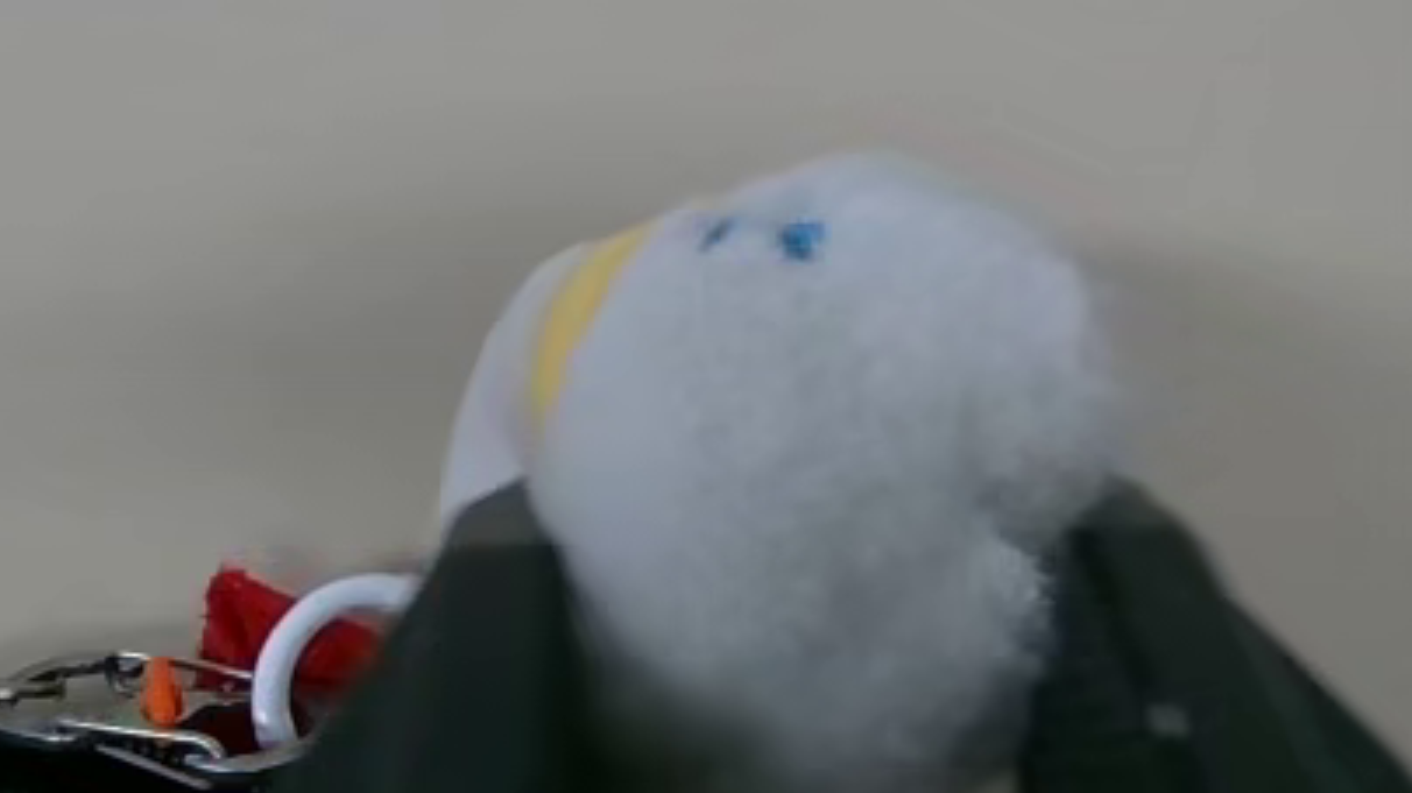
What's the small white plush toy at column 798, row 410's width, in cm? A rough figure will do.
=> It's about 3 cm across.
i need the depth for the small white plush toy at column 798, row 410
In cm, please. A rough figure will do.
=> That's 7 cm.
